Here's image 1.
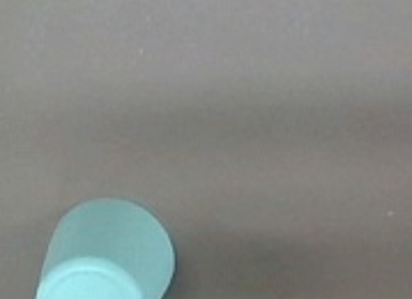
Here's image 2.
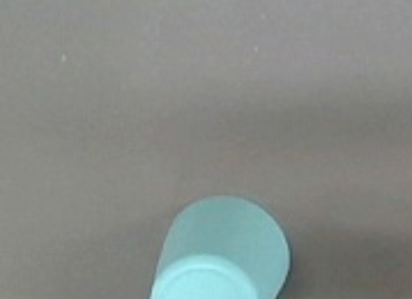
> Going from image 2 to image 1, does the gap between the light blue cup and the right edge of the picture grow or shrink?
grow
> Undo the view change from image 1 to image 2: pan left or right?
right
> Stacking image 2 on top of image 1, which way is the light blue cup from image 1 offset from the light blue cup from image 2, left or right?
left
